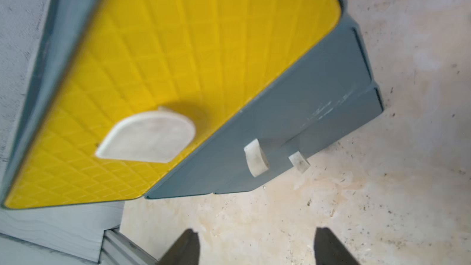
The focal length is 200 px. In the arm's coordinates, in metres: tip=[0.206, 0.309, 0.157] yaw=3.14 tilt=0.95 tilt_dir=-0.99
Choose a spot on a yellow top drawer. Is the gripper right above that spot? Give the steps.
Yellow top drawer: pixel (193, 52)
Going straight down, the gripper lands at: (349, 202)
Error right in the image ≈ 0.007 m (measured parallel to the ground, though from here the point appears left of the landing spot)
Error up in the image ≈ 0.059 m
Image right, in the arm's axes = (cos(yaw), sin(yaw)) = (cos(3.14), sin(3.14)) = (-1.000, 0.002)
Image up, in the arm's axes = (-sin(yaw), cos(yaw)) = (-0.002, -1.000)
Move = error right · image right + error up · image up = 0.007 · (-1.000, 0.002) + 0.059 · (-0.002, -1.000) = (-0.007, -0.059) m
Target = tip + move = (0.206, 0.309) + (-0.007, -0.059) = (0.199, 0.250) m
Length of the move = √((-0.007)² + (-0.059)²) = 0.059 m
Lined up (within 0.02 m)? 0.059 ≥ 0.02, so no
